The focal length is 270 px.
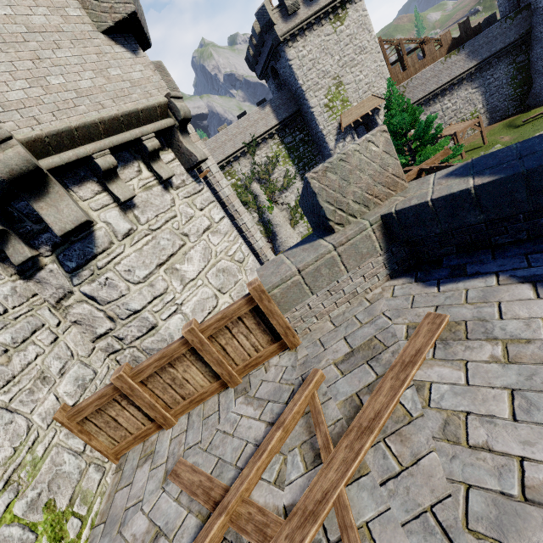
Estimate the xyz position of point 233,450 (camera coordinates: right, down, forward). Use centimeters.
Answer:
(-45, 213, 323)

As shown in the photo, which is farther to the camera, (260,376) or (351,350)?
(260,376)

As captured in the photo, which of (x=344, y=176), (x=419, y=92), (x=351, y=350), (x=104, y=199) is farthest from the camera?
(x=419, y=92)

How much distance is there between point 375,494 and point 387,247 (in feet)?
9.87

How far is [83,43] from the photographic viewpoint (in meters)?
4.63

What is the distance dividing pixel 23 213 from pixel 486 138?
41.0 metres

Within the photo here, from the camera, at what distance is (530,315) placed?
2660mm

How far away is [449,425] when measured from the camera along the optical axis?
2.29 m

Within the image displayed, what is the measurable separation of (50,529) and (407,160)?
19.6 meters

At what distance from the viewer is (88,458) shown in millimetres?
3879

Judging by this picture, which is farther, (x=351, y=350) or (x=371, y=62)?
(x=371, y=62)

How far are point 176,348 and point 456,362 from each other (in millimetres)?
3401

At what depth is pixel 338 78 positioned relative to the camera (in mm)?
29547

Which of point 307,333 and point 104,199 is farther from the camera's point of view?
point 104,199

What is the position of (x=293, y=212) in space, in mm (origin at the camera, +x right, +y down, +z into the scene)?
(2854, -7778, 35812)

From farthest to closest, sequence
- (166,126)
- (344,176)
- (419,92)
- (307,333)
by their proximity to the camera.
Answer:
(419,92), (166,126), (307,333), (344,176)

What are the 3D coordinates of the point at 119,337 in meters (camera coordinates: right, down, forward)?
(-2.96, 1.28, 5.28)

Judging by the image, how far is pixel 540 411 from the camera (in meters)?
2.03

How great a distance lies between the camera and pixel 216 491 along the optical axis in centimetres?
286

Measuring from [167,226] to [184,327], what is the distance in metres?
2.72

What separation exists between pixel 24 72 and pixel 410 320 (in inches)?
253

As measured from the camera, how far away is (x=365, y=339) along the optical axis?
11.6ft

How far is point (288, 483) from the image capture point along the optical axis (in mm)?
2611
